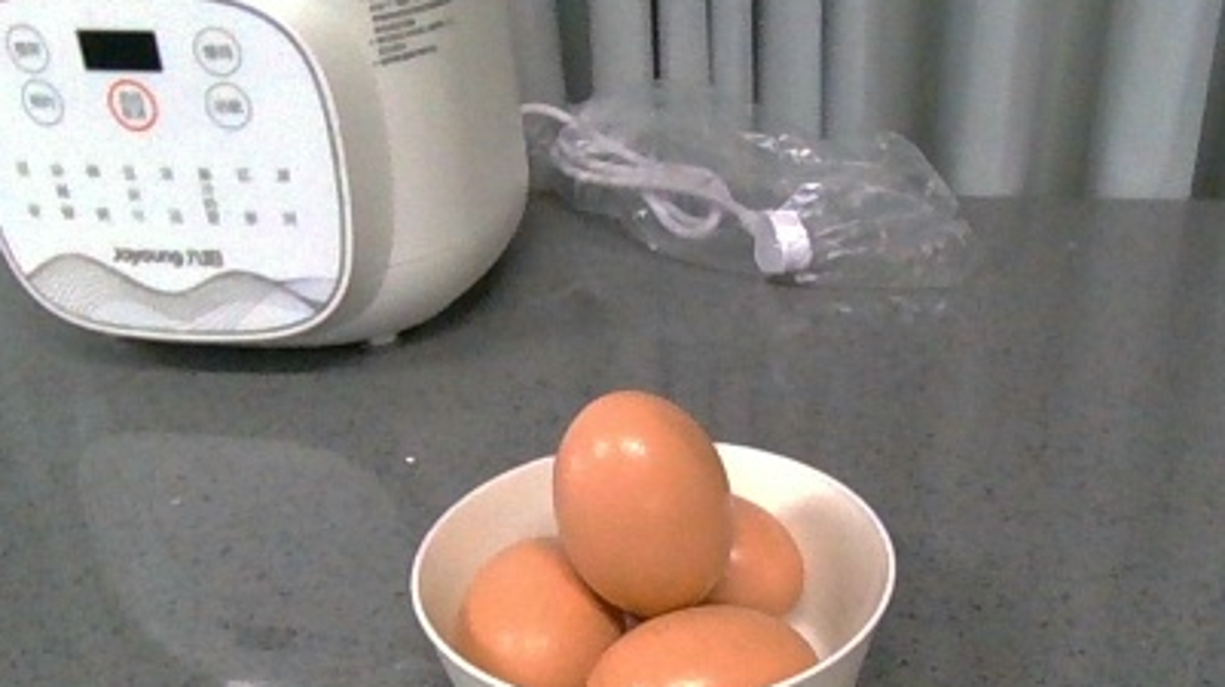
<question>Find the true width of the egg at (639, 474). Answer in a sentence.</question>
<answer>The width across the egg at (639, 474) works out to 4.1 centimetres.</answer>
